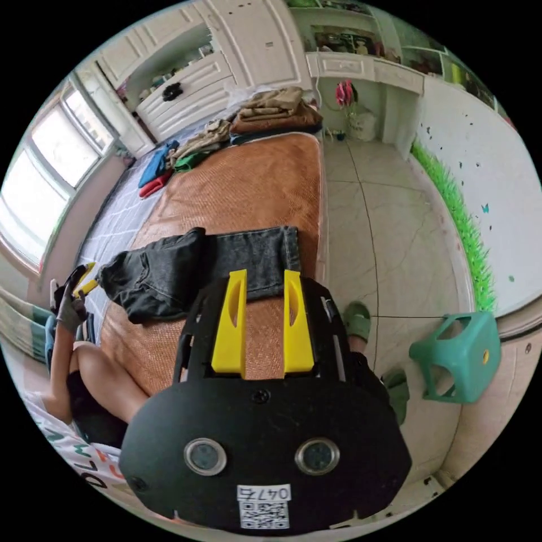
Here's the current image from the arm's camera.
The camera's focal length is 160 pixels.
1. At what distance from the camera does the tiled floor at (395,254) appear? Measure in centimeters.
That's 76.9 centimeters.
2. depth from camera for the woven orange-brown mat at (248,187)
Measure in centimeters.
That's 42.5 centimeters.
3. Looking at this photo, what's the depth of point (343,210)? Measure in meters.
Depth: 0.951 meters.
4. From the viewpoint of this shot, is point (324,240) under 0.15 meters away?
no
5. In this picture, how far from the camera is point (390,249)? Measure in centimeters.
Point (390,249) sits about 78.8 centimeters away.
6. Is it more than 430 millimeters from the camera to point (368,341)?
yes
